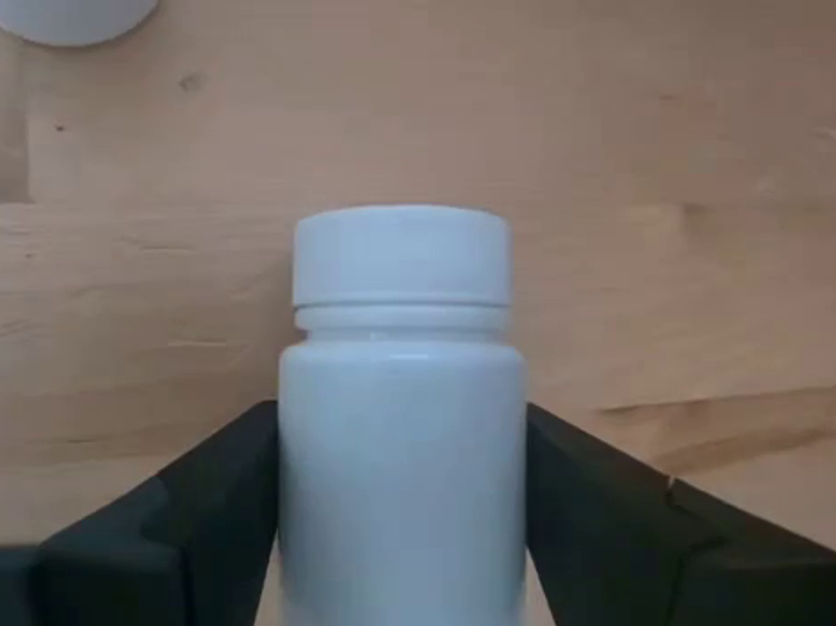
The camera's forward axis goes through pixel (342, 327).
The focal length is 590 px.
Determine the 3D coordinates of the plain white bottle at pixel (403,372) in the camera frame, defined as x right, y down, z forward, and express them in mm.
(9, 6, 78)
